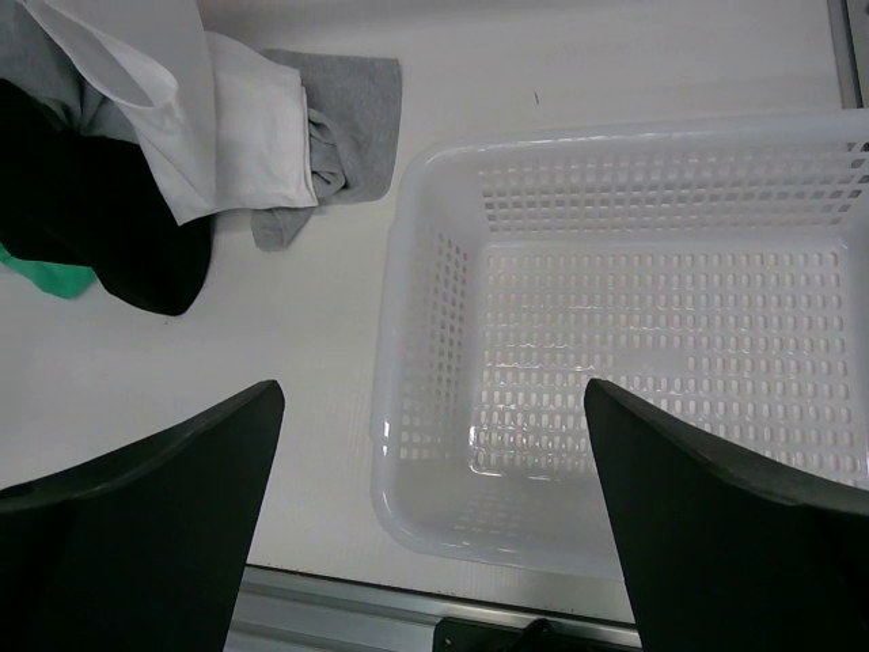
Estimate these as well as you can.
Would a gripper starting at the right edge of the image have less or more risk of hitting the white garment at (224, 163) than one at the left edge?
less

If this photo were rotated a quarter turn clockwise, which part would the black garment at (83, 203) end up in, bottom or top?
top

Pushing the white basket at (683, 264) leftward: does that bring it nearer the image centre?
yes

